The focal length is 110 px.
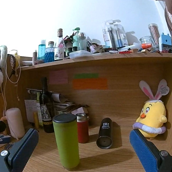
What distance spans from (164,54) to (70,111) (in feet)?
1.750

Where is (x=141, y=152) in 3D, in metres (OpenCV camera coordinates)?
(0.051, 0.058, 0.074)

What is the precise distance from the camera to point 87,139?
0.439m

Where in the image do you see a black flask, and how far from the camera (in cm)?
(105,133), 39.3 cm

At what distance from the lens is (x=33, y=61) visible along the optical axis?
0.520m

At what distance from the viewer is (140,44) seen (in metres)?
0.359

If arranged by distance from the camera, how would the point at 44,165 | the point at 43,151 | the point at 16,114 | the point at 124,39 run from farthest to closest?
the point at 124,39 > the point at 16,114 > the point at 43,151 > the point at 44,165

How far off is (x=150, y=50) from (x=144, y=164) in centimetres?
37.6

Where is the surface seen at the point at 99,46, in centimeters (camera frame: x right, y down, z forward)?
(4.7, -13.4, 35.2)

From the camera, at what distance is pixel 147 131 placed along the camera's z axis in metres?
0.362

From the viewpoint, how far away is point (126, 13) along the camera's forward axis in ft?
1.699

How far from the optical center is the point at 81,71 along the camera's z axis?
0.638 m

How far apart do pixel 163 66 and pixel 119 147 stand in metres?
0.454

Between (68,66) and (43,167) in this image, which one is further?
(68,66)

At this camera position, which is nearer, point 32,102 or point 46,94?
point 46,94

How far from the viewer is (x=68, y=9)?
25.28 inches

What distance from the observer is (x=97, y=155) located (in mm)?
341

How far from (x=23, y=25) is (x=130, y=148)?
124.6 centimetres
